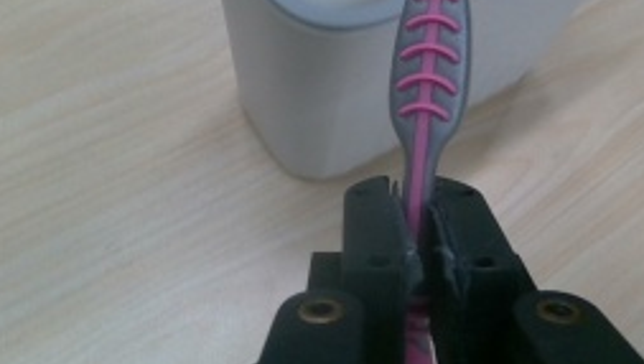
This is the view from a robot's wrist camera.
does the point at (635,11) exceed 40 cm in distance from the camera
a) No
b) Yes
a)
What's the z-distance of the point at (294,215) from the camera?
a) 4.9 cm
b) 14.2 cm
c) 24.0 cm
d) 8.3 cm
c)
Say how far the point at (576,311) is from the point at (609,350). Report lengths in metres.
0.008 m.
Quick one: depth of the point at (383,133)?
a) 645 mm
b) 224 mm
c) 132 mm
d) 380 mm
b)
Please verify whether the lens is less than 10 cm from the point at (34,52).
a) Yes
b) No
b)
